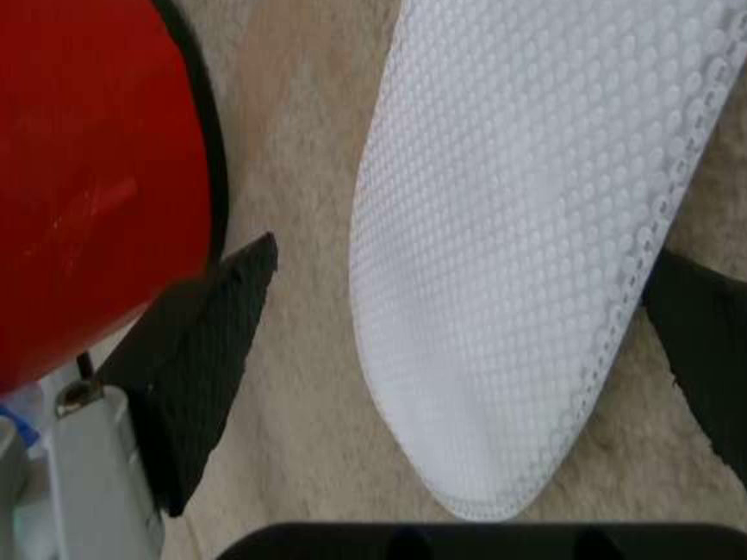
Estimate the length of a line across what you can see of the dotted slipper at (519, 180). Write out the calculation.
Real size ≈ 10.7 cm
Edges: (374, 116), (663, 243)
Size in the image = √((663 − 374)² + (243 − 116)²) = 316 px
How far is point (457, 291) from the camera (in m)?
0.152
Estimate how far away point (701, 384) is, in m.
0.090
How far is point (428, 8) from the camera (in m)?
0.138
